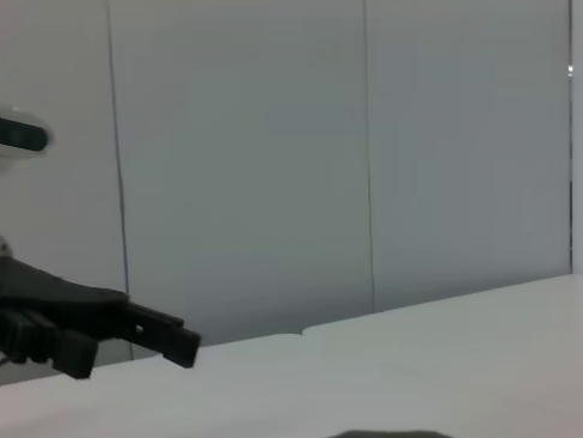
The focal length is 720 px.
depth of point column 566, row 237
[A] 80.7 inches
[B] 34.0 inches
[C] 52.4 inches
C

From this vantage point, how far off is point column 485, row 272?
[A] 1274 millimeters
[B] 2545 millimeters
A

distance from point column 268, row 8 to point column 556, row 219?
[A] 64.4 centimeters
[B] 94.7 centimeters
A

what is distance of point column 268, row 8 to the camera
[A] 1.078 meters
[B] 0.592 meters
A

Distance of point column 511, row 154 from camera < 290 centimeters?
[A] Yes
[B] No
A

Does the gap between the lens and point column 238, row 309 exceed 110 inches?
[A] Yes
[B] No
B

